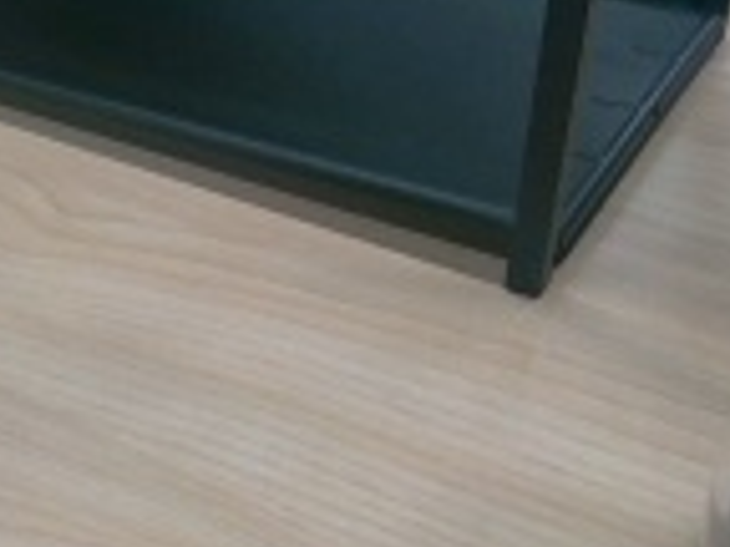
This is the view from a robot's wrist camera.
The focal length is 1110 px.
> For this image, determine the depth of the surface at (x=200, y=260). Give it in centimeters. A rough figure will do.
It's roughly 33 centimeters from the lens.
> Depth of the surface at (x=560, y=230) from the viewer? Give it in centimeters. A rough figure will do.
33 centimeters.
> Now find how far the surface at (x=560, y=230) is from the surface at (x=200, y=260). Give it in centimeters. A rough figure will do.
The distance is about 11 centimeters.
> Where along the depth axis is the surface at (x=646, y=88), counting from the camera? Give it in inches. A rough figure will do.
Looks like 16 inches.
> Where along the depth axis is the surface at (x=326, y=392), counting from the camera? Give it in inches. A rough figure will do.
Close to 11 inches.
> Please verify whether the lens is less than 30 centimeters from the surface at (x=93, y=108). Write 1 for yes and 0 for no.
0
